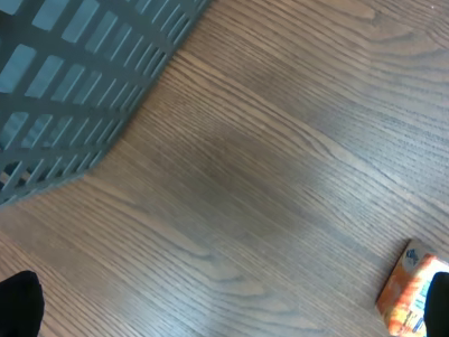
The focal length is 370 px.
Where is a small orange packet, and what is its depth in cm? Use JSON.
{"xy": [402, 298], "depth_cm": 29.7}
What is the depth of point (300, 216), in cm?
35.7
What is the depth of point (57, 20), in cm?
17.4
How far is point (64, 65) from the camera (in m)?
0.20
